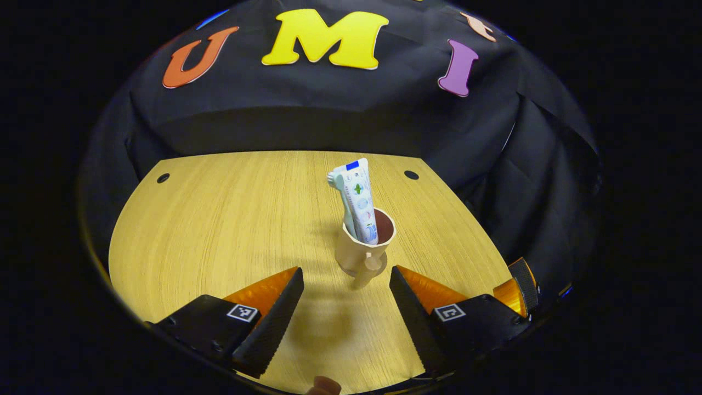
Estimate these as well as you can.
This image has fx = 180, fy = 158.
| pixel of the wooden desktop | [219, 230] |
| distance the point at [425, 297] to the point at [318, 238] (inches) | 8.9 |
